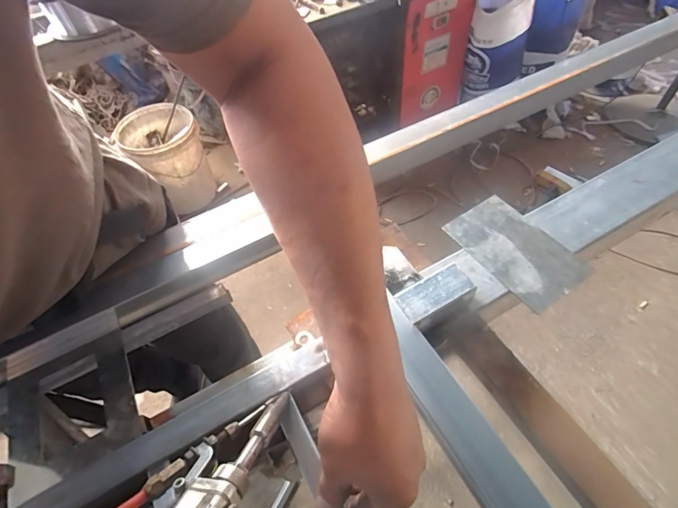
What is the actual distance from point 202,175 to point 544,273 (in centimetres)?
149.8

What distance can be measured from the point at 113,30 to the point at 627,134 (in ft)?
6.465

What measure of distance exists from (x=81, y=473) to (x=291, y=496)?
2.564 ft

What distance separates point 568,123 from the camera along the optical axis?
5.620 ft

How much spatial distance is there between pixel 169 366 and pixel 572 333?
116.3 centimetres

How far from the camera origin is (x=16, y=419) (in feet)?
1.227

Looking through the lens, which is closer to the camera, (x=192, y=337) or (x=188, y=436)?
(x=188, y=436)

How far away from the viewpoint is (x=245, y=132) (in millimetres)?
255

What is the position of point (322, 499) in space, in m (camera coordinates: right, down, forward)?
(-0.013, 0.198, 0.302)

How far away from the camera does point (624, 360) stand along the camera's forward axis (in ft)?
3.689

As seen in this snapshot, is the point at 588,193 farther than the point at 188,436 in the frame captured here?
Yes

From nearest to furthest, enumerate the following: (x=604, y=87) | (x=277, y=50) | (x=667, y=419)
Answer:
(x=277, y=50)
(x=667, y=419)
(x=604, y=87)

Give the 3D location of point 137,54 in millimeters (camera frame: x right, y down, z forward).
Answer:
(-1016, -1005, 1889)

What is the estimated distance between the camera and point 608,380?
1096mm

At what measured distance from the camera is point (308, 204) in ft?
0.803

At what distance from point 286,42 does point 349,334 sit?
188mm

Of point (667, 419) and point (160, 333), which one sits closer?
point (160, 333)

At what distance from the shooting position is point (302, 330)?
42.6cm

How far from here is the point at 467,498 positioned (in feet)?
3.094

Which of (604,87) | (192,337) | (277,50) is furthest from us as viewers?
(604,87)

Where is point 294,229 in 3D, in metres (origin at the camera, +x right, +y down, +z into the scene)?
(-0.030, -0.016, 0.255)

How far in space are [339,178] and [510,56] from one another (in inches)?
59.38

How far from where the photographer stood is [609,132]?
64.61 inches
